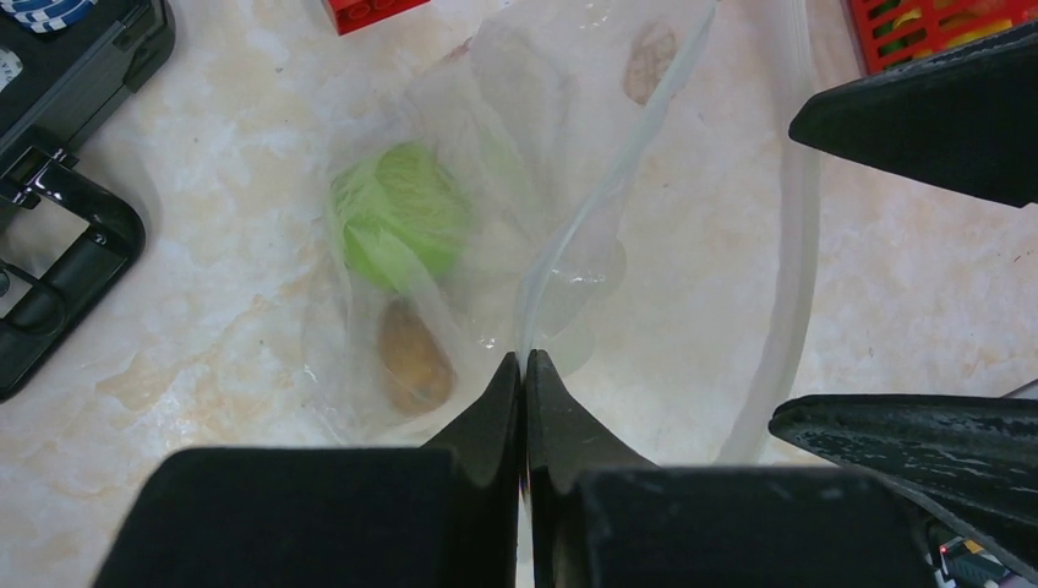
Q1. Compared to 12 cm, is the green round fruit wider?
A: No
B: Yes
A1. A: No

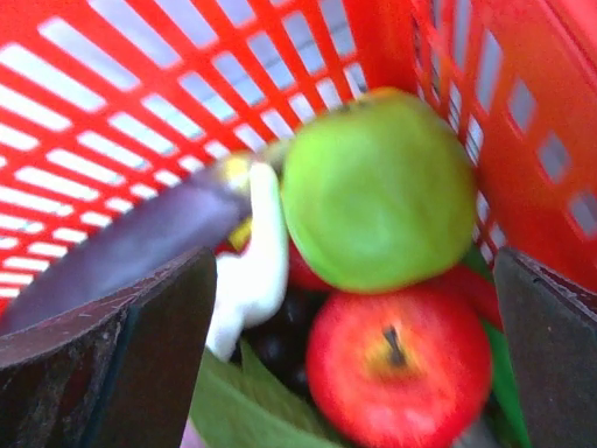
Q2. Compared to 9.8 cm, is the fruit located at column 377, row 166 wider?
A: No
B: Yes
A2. A: No

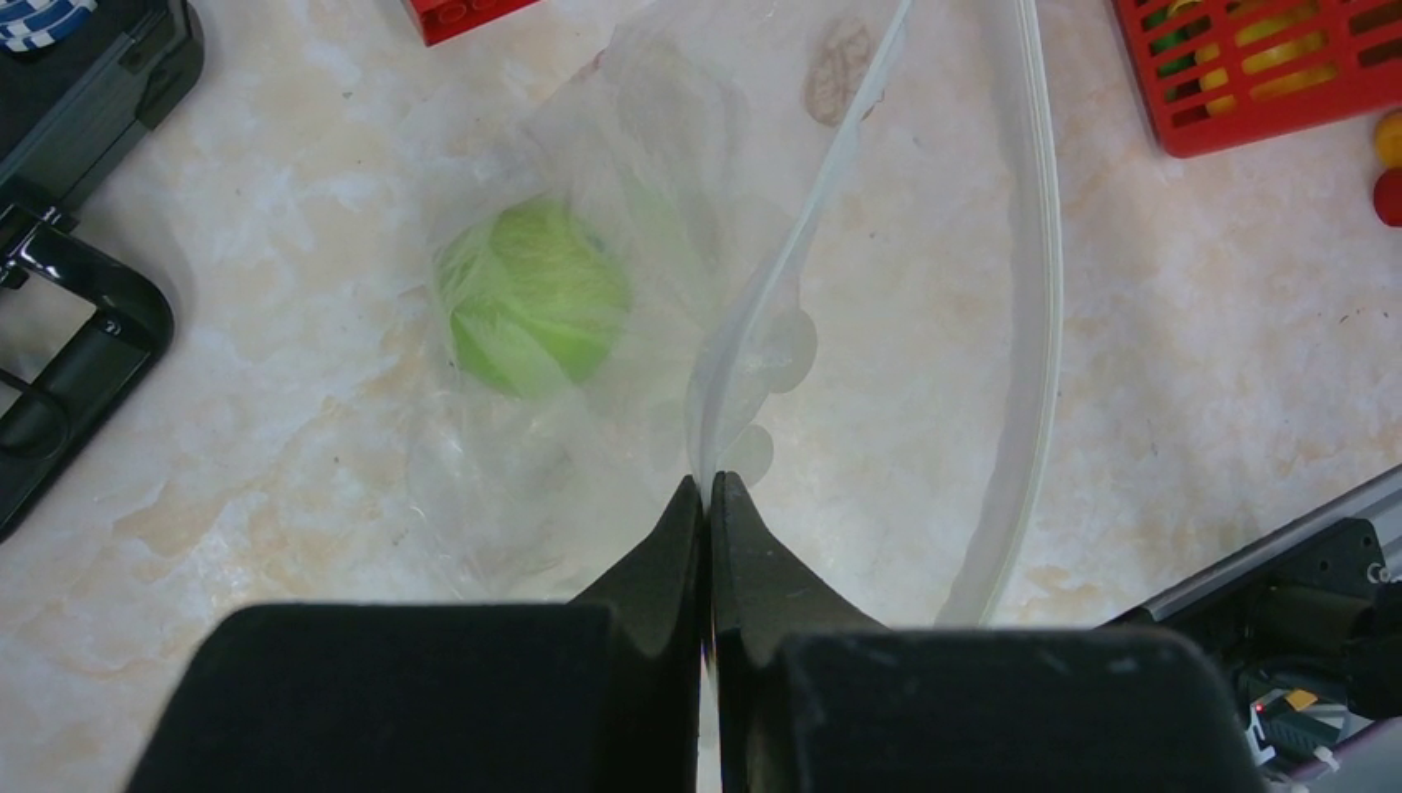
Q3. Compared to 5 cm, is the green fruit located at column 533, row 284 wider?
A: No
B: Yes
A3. B: Yes

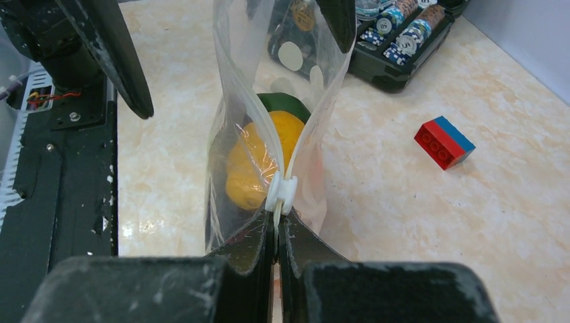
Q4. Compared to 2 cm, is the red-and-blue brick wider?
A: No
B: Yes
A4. B: Yes

